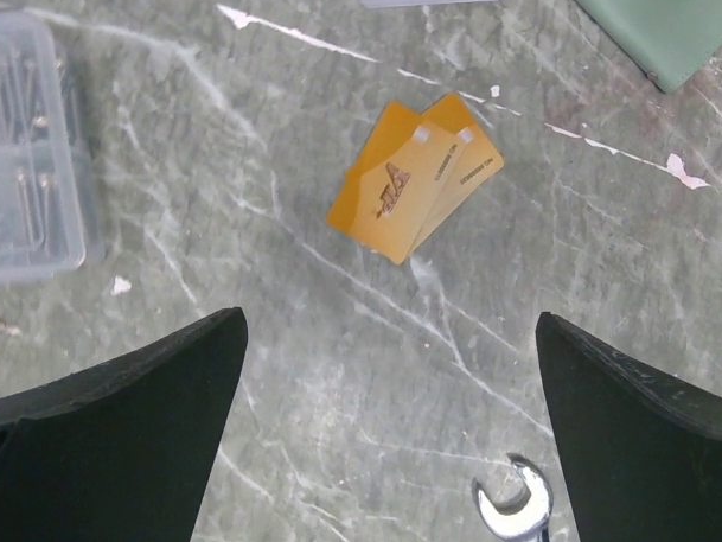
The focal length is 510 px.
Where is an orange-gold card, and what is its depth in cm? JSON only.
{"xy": [398, 174], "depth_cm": 31.5}
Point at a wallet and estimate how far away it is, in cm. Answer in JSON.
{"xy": [671, 17], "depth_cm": 31.7}
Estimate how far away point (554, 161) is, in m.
0.324
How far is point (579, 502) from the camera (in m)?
0.114
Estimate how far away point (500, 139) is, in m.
0.321
